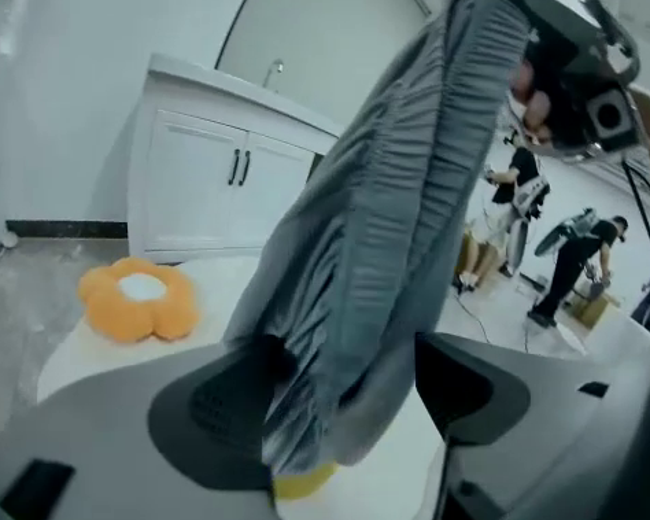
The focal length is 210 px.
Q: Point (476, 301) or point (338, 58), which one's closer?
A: Point (338, 58).
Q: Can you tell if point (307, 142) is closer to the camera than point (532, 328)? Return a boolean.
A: True
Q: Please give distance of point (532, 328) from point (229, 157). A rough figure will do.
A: Approximately 2.56 metres.
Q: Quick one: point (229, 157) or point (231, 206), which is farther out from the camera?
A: Point (231, 206).
